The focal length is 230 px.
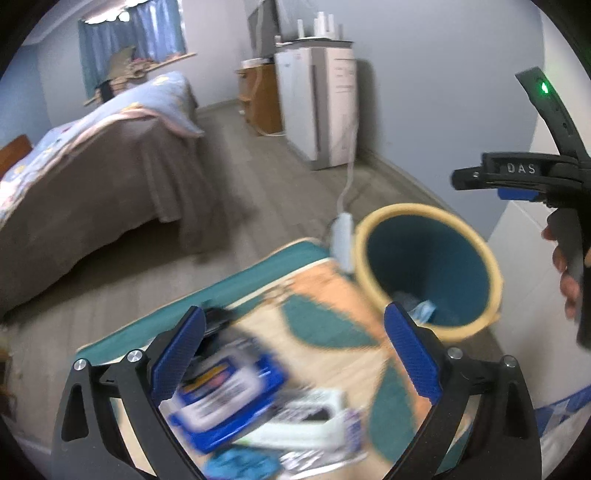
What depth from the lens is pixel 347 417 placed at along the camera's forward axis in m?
0.177

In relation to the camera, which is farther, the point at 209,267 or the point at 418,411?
the point at 209,267

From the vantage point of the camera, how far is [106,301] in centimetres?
57.7

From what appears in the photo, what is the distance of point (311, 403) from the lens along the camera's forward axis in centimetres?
19.2

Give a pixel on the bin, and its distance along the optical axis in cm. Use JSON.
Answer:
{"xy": [372, 229], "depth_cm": 34.9}

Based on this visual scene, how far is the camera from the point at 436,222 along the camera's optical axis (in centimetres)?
36.8

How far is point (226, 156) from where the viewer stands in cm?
122.7

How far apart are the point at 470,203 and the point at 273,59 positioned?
138.1cm

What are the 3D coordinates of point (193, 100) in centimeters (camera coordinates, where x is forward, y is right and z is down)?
(162.8, -93.8, -132.0)

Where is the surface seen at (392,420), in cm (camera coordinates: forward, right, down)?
(17.6, 10.6, 19.2)

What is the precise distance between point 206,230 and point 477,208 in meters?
0.921

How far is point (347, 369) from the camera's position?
22.9 cm

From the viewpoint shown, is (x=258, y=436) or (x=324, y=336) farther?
(x=324, y=336)

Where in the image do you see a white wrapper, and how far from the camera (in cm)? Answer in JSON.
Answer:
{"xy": [306, 420], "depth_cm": 17.6}

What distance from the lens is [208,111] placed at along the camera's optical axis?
96.03 inches

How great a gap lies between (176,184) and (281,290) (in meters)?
0.488

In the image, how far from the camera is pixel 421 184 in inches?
29.40

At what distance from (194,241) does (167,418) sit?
2.013ft

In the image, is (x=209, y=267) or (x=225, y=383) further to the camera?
(x=209, y=267)

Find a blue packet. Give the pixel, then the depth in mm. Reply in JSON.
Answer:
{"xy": [225, 398], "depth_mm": 179}
